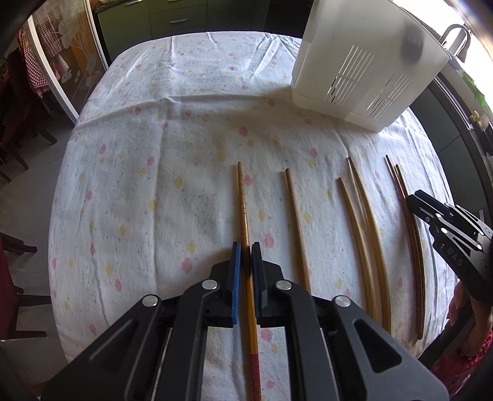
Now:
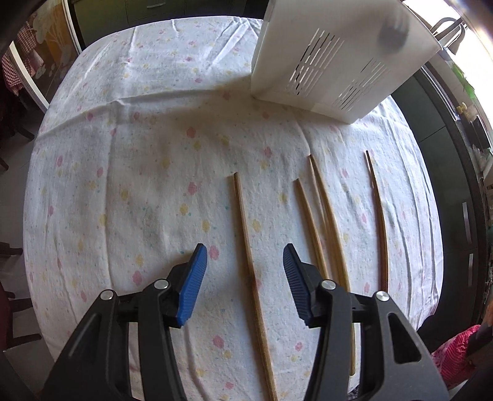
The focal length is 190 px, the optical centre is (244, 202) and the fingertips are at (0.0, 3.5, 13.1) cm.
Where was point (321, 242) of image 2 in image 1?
[362, 235]
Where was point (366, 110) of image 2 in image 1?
[392, 120]
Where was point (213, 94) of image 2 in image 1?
[259, 100]
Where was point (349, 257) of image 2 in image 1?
[385, 251]
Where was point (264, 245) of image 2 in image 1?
[315, 236]
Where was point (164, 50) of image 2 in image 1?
[206, 58]
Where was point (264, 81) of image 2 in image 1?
[306, 91]
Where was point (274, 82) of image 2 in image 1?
[315, 92]
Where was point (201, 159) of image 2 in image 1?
[255, 154]
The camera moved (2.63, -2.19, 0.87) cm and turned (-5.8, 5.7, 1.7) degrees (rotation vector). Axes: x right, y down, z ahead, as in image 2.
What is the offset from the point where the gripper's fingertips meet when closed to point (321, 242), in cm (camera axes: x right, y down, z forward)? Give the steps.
In image 1: (362, 235)
Lens distortion: large, but it has little effect on this depth
Corrected for the turn = (362, 235) rotated by (5.8, -5.7, -1.7) degrees = (337, 211)
Disparity in y = 211 - 242 = -31 px
Pixels from centre = 211 - 202 = 9 px
Depth = (focal length × move down - pixels from centre × move ahead) / disparity = (190 × (-2.19) - 9 × 0.87) / (-31) = (-416.1 - 7.83) / (-31) = -423.93 / (-31) = 13.7 cm
Right of the camera ≈ 5.9 cm
Down from the camera ≈ 3.1 cm
From the fingertips = (right, down, depth) - fingertips = (5.9, 3.1, 13.7) - (0.0, 3.5, 13.1) = (5.9, -0.4, 0.6) cm
Between the fingers? no
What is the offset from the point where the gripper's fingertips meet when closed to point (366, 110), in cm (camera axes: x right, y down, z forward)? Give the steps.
In image 1: (392, 120)
Lens distortion: too large to triangulate
Depth by eye ≈ 16.1 cm
Right of the camera ≈ 13.5 cm
Down from the camera ≈ -10.1 cm
From the fingertips = (right, down, depth) - fingertips = (13.5, -10.1, 16.1) - (0.0, 3.5, 13.1) = (13.5, -13.6, 3.0) cm
Between the fingers? no
